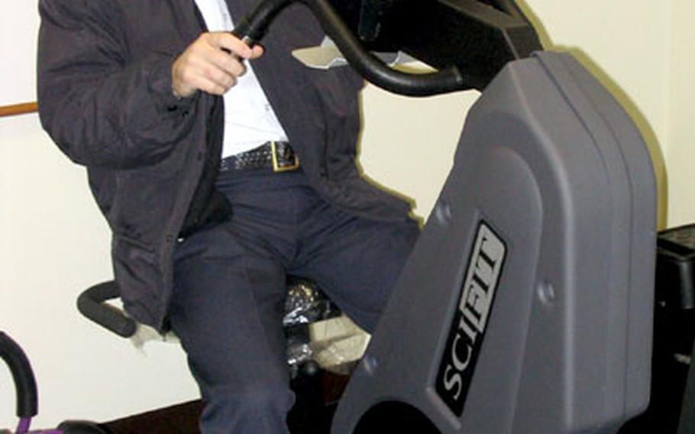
### is the camera less than 100cm away from the black leather belt
no

### What distance is there between the black leather belt at pixel (263, 158) and the scifit logo at pixel (470, 319) in centimeters? Answer in a sentence.
I'd say 86cm.

### What's the depth of the scifit logo in this frame in centimeters? Answer in a sentence.
Its depth is about 264cm.

### Does the spot at pixel (387, 136) appear deeper in the image than the spot at pixel (316, 170)?
yes

### the depth at the spot at pixel (26, 93) in centimeters? Tell me briefly.
392cm or so.

### What distance is the spot at pixel (535, 102) from the camera at in centimeters? Tell me briefly.
Close to 249cm.

